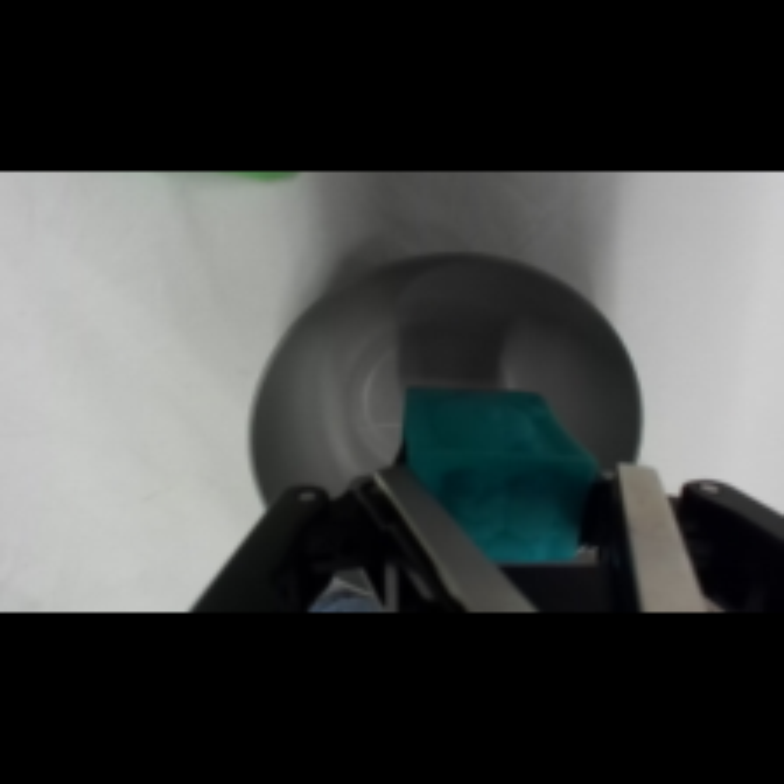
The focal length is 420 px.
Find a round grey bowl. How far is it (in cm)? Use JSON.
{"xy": [327, 411], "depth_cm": 22.6}
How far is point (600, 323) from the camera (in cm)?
15.7
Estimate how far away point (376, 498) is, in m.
0.110
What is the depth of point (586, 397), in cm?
19.1
